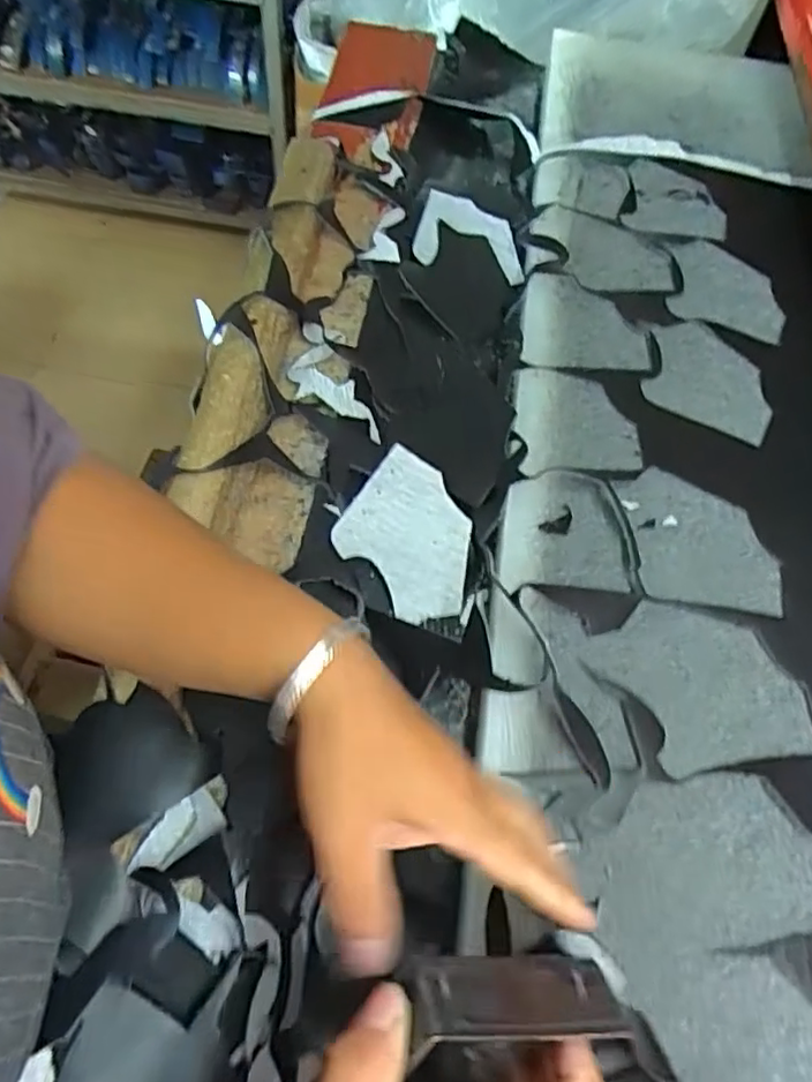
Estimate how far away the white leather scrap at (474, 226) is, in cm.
69.8
